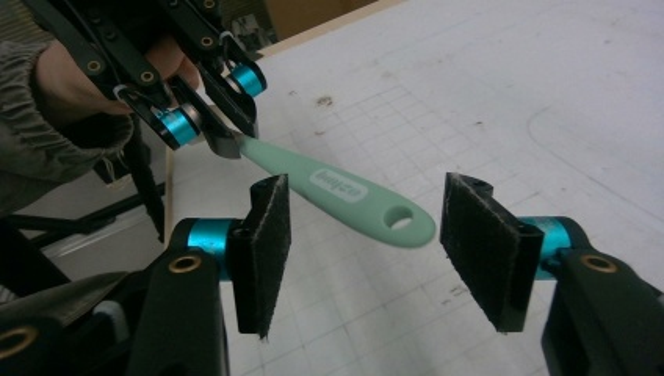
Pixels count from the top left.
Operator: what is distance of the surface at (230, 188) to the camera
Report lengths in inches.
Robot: Roughly 11.7 in.
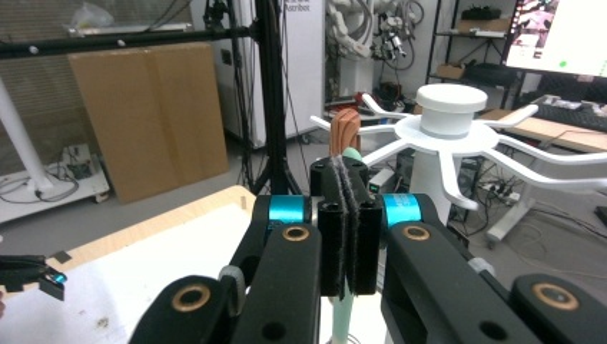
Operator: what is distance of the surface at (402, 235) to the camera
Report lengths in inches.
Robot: Roughly 2.7 in.
